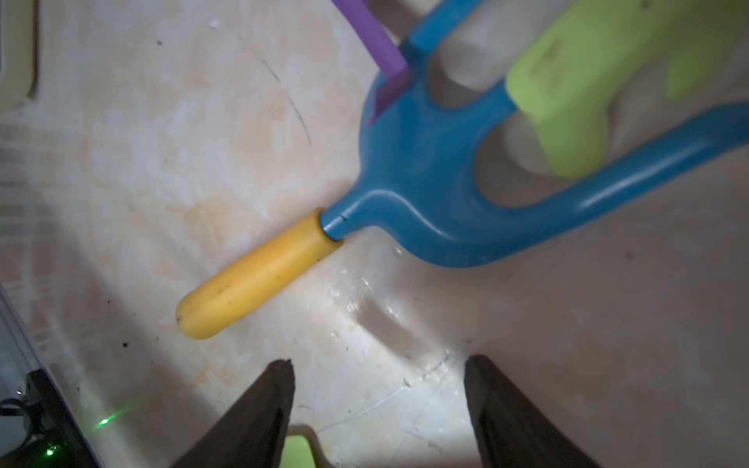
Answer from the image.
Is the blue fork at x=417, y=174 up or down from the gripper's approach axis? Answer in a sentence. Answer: To aim directly at the blue fork at x=417, y=174, the end effector must shift, in its own frame, up.
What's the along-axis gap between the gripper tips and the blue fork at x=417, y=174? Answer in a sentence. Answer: Depth-wise, along the approach, the blue fork at x=417, y=174 lies in front of the fingers by 2.1 cm.
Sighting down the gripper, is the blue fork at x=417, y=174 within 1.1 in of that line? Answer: Nope.
